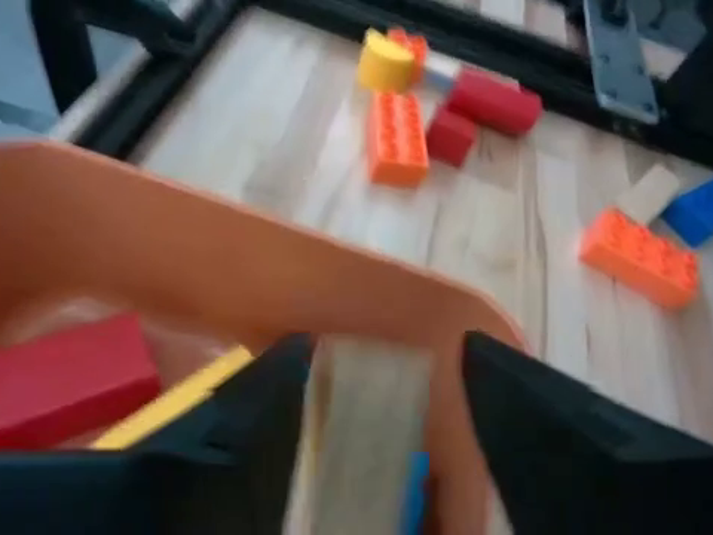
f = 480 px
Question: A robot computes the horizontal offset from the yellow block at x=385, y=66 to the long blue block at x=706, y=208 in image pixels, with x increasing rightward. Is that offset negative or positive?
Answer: Positive

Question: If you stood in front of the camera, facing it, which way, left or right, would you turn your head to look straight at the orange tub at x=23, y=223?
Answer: Right

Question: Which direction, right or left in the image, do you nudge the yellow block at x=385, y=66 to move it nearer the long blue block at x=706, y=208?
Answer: Right

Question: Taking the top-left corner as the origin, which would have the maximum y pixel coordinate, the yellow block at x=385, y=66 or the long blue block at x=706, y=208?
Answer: The long blue block

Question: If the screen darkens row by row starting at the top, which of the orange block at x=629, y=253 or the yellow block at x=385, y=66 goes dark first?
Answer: The yellow block

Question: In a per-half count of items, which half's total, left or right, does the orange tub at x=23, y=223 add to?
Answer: Left

